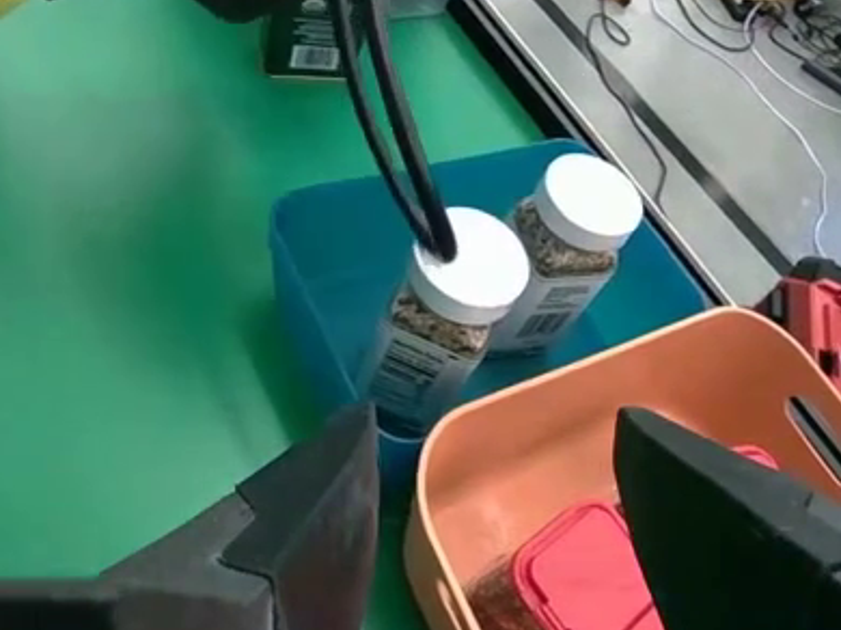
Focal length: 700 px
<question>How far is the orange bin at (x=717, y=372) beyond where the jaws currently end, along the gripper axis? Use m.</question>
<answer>0.216</answer>
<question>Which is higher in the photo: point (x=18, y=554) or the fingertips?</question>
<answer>The fingertips</answer>
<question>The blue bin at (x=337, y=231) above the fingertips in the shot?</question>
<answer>Yes</answer>
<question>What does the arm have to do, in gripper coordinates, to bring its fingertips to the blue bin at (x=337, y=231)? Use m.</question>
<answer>0.060 left / 0.027 down / 0.233 forward</answer>
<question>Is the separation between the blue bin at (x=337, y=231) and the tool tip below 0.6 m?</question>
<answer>Yes</answer>
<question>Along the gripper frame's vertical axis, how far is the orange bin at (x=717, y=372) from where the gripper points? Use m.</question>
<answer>0.093 down</answer>
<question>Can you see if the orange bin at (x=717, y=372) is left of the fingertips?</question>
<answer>No</answer>
